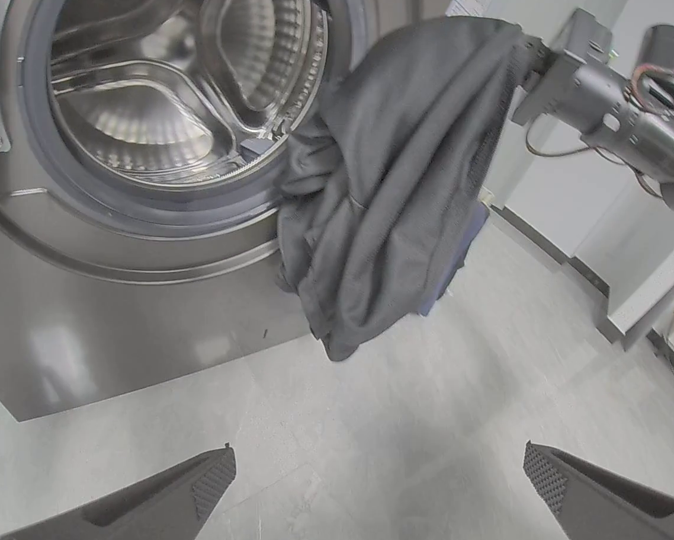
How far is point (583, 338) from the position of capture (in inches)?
47.28

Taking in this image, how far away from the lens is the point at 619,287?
1.634 metres

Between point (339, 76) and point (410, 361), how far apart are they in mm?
618

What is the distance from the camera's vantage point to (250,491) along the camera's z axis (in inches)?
15.21

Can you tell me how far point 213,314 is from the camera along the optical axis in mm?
433

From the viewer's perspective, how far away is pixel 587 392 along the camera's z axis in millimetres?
865

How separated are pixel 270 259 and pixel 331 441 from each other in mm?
331

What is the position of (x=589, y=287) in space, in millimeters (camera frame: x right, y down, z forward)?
(2005, 109, 1972)

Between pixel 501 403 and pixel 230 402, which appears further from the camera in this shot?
pixel 501 403

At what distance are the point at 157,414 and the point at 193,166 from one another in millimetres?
442

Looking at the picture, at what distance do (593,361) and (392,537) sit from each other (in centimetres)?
127.3

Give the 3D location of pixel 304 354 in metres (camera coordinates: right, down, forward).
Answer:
(-0.071, 0.175, 0.630)

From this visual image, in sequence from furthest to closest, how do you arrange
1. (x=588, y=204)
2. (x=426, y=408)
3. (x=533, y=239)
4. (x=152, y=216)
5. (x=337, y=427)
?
(x=533, y=239) > (x=588, y=204) > (x=426, y=408) > (x=337, y=427) > (x=152, y=216)

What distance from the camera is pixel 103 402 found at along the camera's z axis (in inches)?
15.99

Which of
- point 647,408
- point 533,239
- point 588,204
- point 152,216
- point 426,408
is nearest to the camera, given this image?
point 152,216

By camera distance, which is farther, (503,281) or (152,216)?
(503,281)

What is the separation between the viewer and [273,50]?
51.4 cm

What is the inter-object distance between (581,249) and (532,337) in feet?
5.474

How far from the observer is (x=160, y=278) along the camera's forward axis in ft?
1.111

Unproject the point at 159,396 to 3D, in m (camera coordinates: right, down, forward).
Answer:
(-0.300, 0.203, 0.454)

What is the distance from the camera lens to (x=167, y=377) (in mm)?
454

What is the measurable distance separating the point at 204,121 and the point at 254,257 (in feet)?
1.035

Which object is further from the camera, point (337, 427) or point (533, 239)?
point (533, 239)
